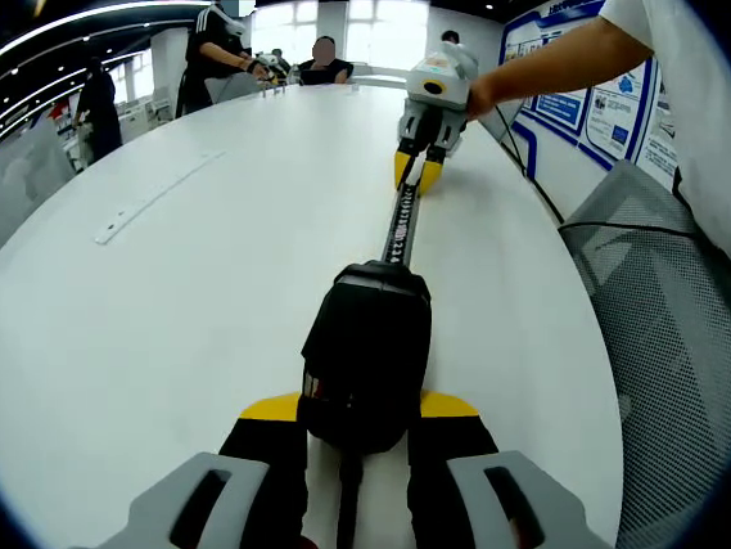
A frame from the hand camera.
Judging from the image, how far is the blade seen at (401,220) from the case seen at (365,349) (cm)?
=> Roughly 20.9 cm.
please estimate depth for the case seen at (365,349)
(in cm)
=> Roughly 8.5 cm.
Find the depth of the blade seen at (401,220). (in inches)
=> Roughly 10.8 in.
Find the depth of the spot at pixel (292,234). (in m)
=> Roughly 0.259 m.
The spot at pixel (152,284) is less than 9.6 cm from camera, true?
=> No.
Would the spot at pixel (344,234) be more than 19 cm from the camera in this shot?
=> Yes.
